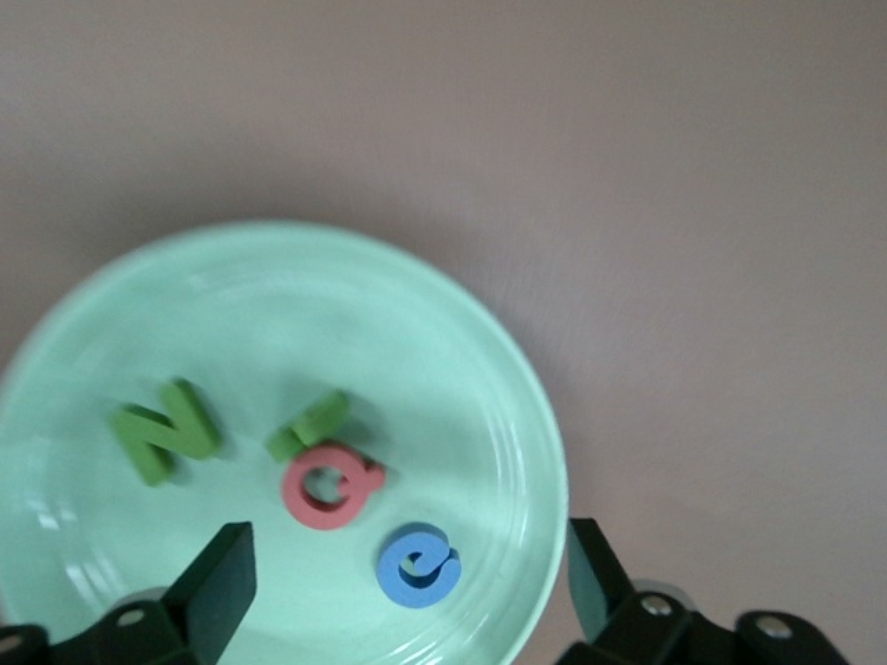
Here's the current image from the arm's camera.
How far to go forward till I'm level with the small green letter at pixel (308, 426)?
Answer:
3.6cm
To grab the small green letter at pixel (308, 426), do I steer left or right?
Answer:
left
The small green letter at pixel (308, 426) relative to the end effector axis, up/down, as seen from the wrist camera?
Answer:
up by 2.2cm
